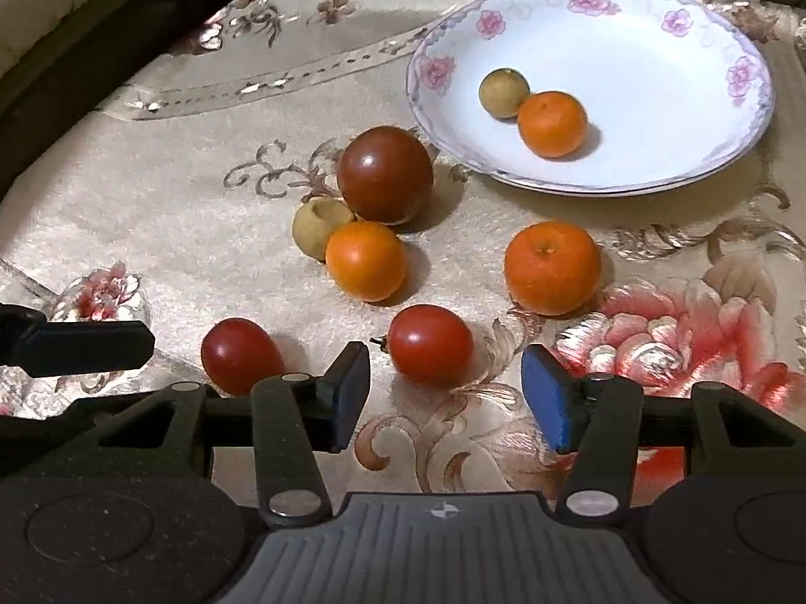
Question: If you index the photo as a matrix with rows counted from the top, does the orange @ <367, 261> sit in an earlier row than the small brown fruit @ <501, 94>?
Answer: no

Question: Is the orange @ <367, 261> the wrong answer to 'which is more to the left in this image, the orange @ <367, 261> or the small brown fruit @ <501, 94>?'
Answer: no

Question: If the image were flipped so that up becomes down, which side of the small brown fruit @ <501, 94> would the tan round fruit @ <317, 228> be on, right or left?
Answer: left

